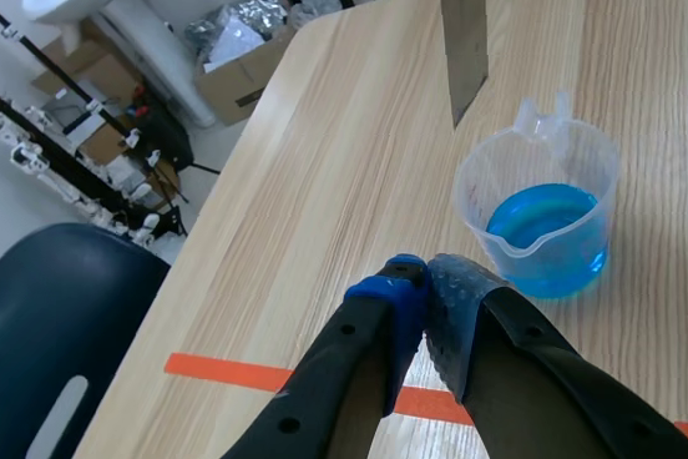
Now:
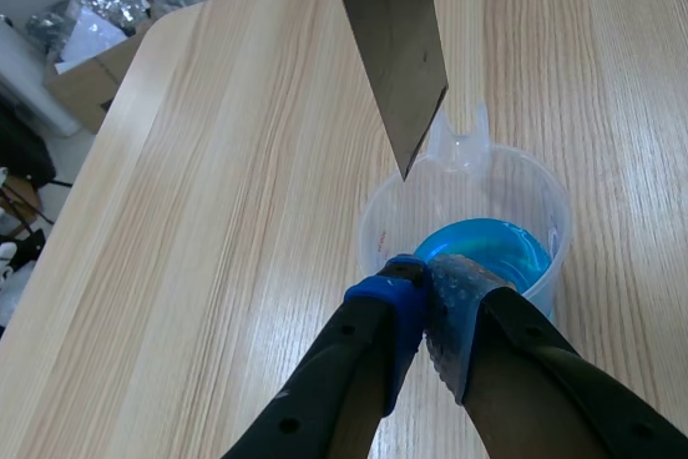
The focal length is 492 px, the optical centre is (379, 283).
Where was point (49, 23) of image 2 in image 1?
[202, 29]
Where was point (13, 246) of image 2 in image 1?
[156, 217]
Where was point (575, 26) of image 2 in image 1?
[666, 31]
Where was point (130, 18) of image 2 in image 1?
[268, 24]
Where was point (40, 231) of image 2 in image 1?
[177, 207]
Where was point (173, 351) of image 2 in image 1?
[301, 278]
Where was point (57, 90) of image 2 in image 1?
[203, 87]
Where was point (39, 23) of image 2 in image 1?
[195, 29]
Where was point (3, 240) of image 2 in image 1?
[148, 212]
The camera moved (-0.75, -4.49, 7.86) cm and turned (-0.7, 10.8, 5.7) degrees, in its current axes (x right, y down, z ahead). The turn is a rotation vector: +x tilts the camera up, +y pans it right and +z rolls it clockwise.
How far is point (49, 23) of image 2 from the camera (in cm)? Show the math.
In image 1: (202, 29)
Lens distortion: small
Corrected for the turn = (202, 29) rotated by (0.7, -10.8, -5.7) degrees = (58, 21)
Disparity in x = 58 - 49 = 9 px, too small to triangulate
Depth by eye ≈ 189.0 cm
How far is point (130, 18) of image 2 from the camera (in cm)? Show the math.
In image 1: (268, 24)
Lens distortion: small
Corrected for the turn = (268, 24) rotated by (0.7, -10.8, -5.7) degrees = (136, 16)
Disparity in x = 136 - 130 = 6 px, too small to triangulate
Depth by eye ≈ 184.4 cm
